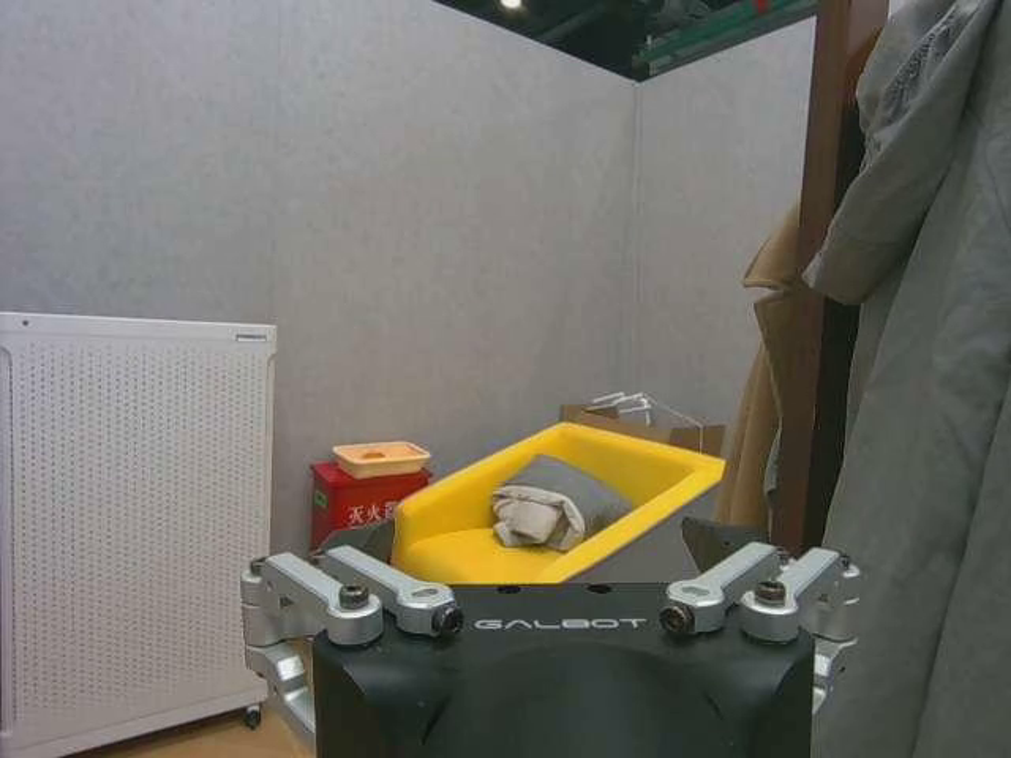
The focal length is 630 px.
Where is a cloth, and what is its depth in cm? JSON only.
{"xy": [553, 506], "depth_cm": 189.1}
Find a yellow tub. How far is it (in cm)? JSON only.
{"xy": [447, 544], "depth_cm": 193.9}
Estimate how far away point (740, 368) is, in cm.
231.9
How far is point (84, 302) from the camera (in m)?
1.665
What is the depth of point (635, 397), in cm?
266.0
